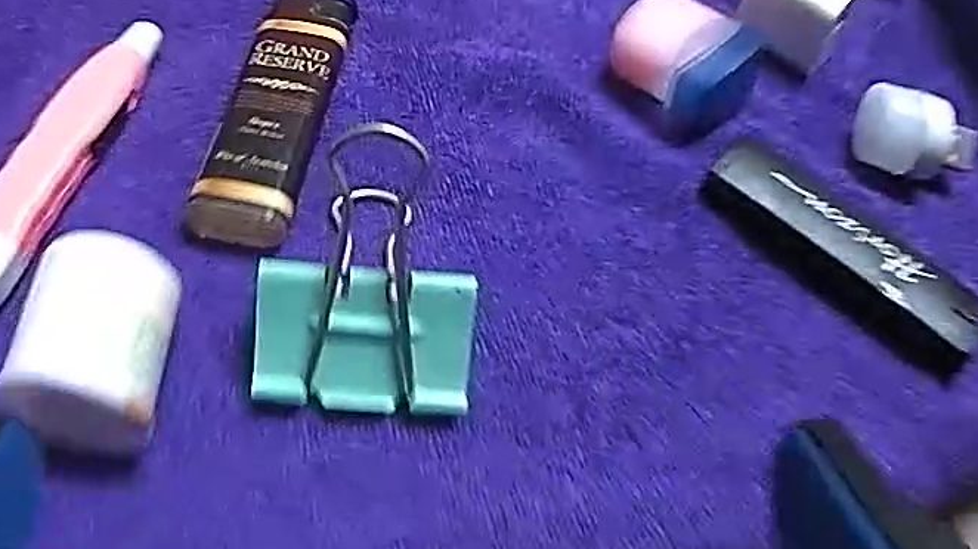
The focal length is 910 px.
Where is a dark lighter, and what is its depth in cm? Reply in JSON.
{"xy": [272, 137], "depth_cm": 20.7}
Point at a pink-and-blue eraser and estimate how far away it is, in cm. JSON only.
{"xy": [678, 68], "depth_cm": 22.5}
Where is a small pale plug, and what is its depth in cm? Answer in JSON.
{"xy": [907, 127], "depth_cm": 21.7}
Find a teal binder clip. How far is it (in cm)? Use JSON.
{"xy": [364, 337], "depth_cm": 17.7}
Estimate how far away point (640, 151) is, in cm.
22.8
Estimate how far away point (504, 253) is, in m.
0.205
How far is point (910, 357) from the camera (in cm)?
18.8
